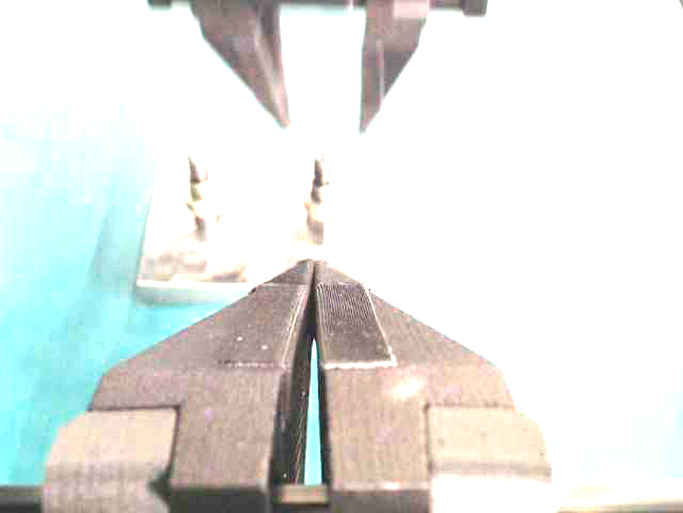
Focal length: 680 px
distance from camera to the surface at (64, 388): 37.0 centimetres
